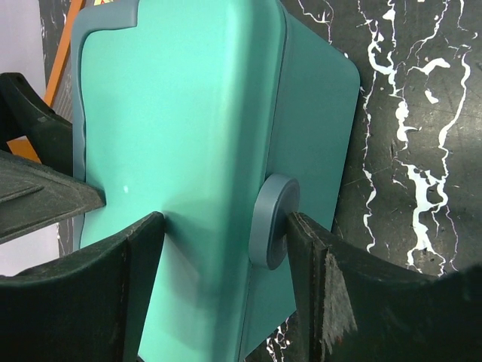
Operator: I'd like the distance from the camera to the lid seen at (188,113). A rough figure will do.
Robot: Close to 13 centimeters.
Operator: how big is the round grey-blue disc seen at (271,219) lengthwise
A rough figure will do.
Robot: Approximately 4 centimeters.
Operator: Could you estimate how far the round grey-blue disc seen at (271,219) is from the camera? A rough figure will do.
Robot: Close to 13 centimeters.
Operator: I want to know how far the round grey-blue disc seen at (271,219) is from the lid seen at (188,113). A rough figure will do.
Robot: Straight line: 6 centimeters.
